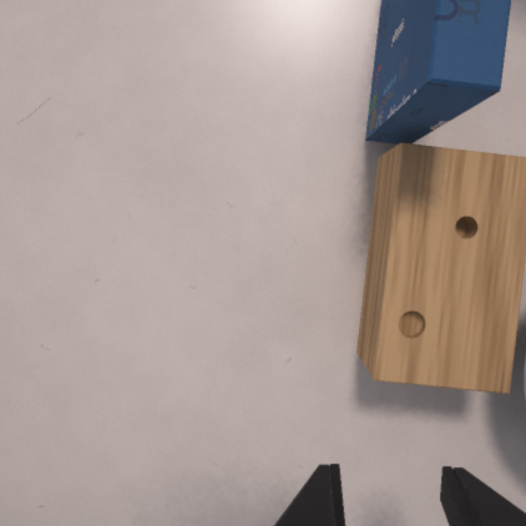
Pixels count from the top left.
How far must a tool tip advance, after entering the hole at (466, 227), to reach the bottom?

0.9 cm

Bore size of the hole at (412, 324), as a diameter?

0.9 cm

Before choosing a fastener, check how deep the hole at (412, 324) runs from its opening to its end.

0.4 cm

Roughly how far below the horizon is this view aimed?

86 deg

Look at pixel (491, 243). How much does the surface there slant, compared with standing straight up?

90 deg

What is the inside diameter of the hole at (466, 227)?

0.7 cm

